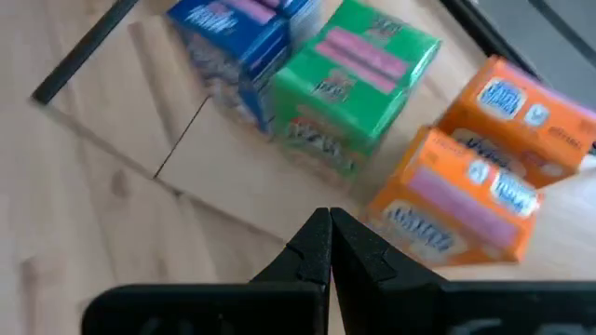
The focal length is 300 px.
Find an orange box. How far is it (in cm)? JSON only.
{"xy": [524, 127], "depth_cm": 16.7}
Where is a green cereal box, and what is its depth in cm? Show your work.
Location: (345, 84)
Edges: (296, 54), (395, 117)
Span in the image = √((395 - 296)² + (117 - 54)²) = 117 px
True span ≈ 7.0 cm
Distance = focal length × true span / span in the image = 300 × 7.0 / 117 = 17.9 cm
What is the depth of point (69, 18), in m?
0.412
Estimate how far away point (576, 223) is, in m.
0.271
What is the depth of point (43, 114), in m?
0.361
